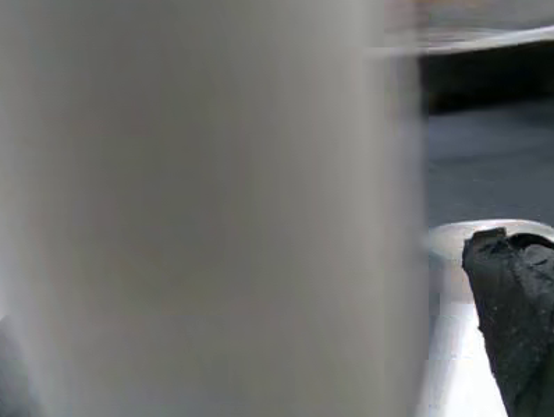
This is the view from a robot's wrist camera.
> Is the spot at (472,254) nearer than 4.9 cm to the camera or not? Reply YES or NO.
NO
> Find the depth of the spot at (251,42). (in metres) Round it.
0.06 m
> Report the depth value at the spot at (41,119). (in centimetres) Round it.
6 cm
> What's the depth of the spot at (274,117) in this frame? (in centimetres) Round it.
6 cm
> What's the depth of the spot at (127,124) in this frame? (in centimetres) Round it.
6 cm
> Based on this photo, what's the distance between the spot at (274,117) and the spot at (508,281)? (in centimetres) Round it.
5 cm
